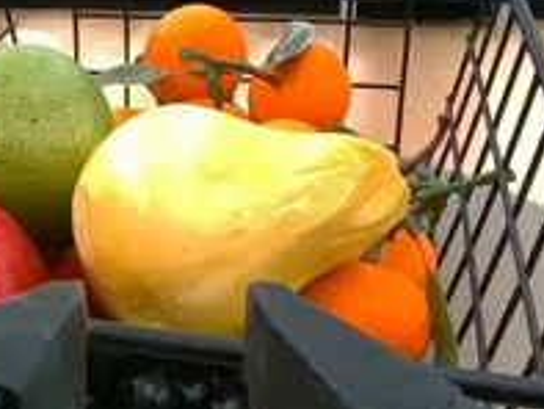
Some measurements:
Q: Pick the farther one: pixel [40, 34] or pixel [517, 316].
A: pixel [40, 34]
Q: Tell me how far into the scene pixel [48, 379] sits, measured from the camera. Measure in metres. No need to be exact.
A: 0.08
Q: what is distance of pixel [100, 404] to the camera
Measure in metres. No need to be exact.
A: 0.25
Q: Can you tell me whether pixel [20, 360] or pixel [31, 147] is closer to the camera?
A: pixel [20, 360]
